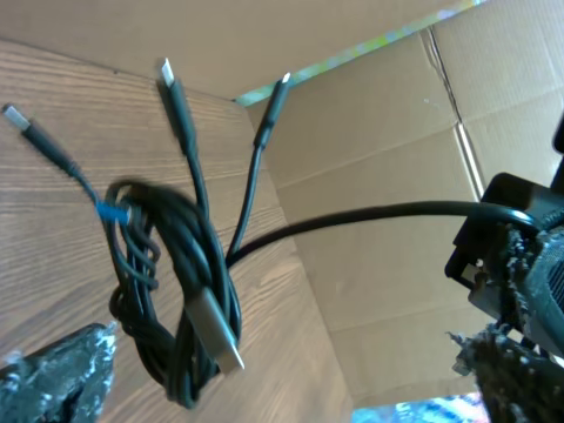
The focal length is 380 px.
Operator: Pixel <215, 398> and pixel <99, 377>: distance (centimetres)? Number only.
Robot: 45.9
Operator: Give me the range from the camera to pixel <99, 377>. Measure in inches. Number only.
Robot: 3.6
